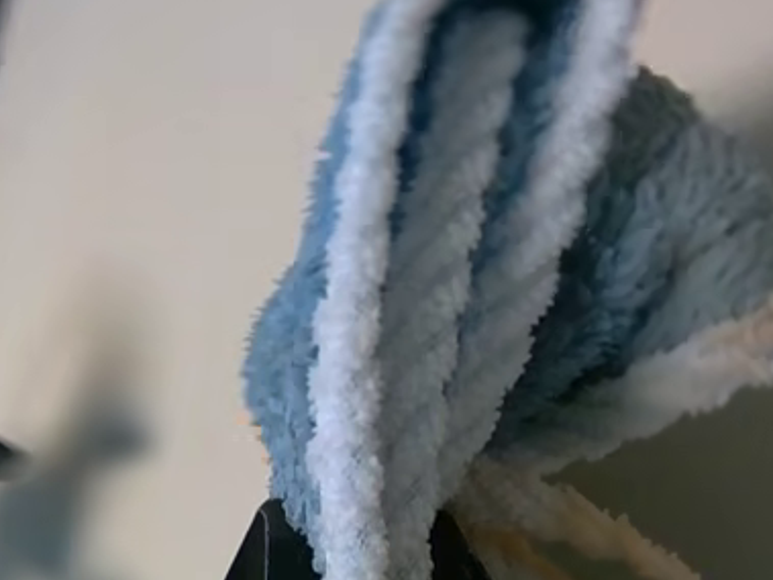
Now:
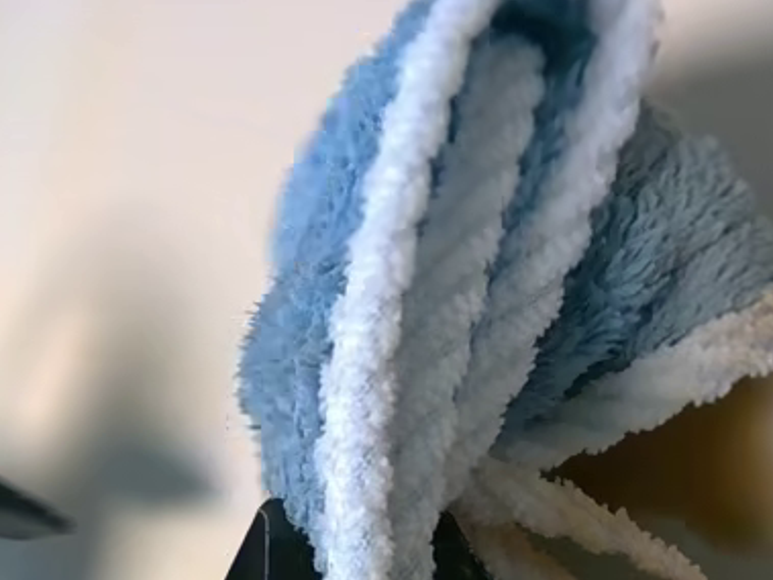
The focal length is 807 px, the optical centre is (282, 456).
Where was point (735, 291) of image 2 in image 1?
moved
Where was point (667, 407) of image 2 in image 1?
on the gripper
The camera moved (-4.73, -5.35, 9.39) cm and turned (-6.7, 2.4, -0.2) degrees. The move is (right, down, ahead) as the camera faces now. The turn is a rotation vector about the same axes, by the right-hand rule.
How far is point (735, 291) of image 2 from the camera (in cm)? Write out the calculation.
Same point in image 1: it moved, so can't triangulate
Depth ≈ 10.0 cm
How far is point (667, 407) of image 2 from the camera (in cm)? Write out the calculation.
Same point in image 1: it moves with the camera, so can't triangulate
Depth ≈ 10.5 cm
